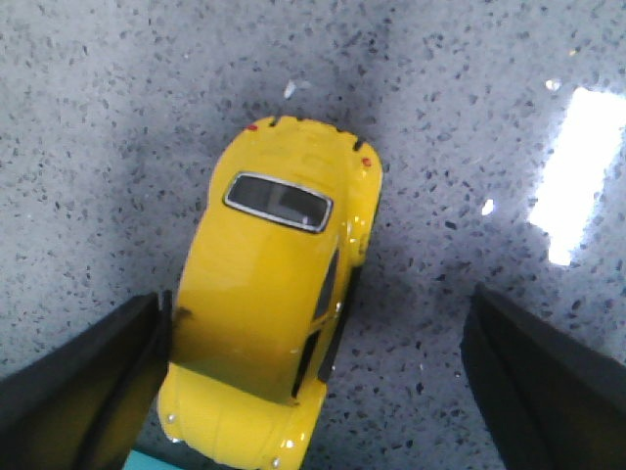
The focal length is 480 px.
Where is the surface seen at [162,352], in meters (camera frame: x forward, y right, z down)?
(0.102, -0.032, 0.029)

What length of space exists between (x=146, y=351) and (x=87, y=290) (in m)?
0.090

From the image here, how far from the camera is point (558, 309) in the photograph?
0.439 feet

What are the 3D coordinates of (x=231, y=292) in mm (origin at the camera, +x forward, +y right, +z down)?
(110, -19, 18)

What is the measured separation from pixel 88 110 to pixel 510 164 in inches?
5.27

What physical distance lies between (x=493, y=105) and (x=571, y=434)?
0.286 feet

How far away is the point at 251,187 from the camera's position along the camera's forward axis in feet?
0.385

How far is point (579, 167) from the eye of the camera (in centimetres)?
12.8

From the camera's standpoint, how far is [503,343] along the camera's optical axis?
90 mm

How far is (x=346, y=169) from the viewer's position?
0.123 m

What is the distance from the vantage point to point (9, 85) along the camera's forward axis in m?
0.168

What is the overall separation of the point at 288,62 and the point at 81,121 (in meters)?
0.074

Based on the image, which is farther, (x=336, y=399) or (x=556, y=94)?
(x=336, y=399)

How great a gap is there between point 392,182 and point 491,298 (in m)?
0.052

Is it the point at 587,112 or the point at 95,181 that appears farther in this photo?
the point at 95,181

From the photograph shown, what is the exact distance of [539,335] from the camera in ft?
0.268

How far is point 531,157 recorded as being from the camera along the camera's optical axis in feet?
0.429

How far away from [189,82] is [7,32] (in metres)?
0.070

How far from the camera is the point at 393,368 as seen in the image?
0.147 metres

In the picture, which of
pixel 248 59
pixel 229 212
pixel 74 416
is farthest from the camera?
pixel 248 59

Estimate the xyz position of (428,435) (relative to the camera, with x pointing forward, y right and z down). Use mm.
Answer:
(147, 35, 67)

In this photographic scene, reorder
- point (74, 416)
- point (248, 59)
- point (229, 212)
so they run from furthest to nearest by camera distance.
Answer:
point (248, 59)
point (229, 212)
point (74, 416)

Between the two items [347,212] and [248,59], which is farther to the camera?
[248,59]
